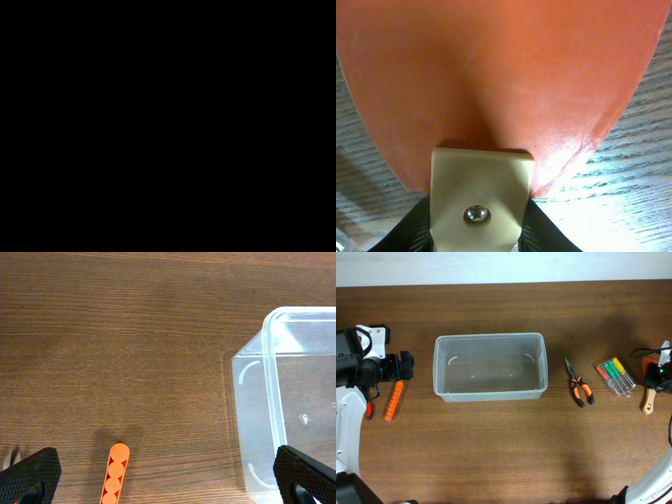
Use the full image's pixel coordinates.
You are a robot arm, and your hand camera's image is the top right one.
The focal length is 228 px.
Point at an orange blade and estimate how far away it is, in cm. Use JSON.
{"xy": [496, 84], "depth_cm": 8.4}
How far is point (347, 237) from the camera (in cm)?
10.1
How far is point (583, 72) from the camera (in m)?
0.083
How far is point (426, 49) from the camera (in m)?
0.080
